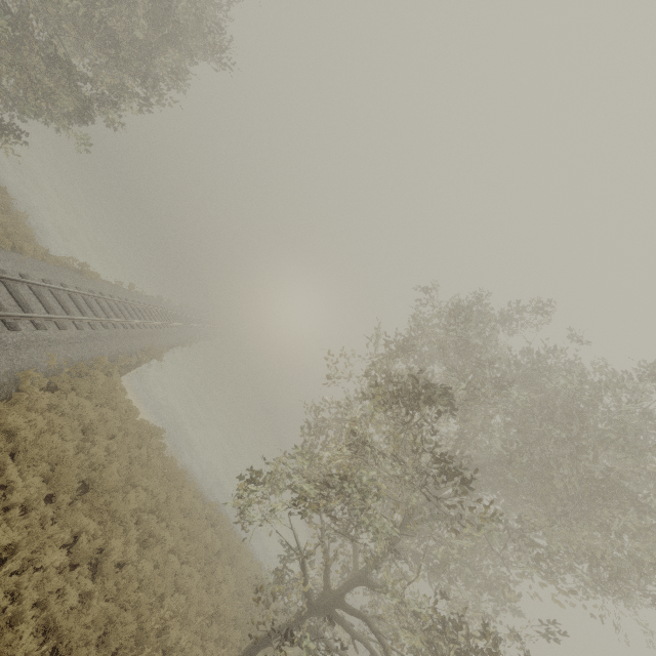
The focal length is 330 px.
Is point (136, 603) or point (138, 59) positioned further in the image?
point (138, 59)

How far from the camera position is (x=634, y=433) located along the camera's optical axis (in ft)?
27.9

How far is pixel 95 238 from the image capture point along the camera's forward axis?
101ft

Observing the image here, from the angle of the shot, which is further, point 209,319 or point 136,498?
point 209,319

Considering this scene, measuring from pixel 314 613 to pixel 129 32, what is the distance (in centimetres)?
2185

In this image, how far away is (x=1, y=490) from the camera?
7.65m

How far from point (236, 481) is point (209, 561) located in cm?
1207

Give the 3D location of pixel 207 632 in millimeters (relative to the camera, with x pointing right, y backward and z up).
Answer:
(-4019, -10945, -10176)

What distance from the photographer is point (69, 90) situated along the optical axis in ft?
39.3

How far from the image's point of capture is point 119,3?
12219mm

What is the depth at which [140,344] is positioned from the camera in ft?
70.2

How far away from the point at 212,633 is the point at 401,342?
12119 millimetres

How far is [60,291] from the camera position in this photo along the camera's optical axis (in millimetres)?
14539

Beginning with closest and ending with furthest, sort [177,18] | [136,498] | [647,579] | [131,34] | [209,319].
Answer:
[647,579]
[136,498]
[131,34]
[177,18]
[209,319]

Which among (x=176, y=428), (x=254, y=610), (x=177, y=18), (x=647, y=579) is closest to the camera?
(x=647, y=579)

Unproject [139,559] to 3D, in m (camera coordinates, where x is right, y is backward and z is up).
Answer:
(-5.92, -10.33, -7.28)

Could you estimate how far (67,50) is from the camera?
13070 mm

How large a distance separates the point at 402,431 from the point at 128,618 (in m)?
8.28

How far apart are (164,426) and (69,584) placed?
11907mm

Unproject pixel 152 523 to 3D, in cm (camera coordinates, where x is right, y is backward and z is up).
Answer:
(-613, -1143, -680)

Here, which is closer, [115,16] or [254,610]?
[115,16]
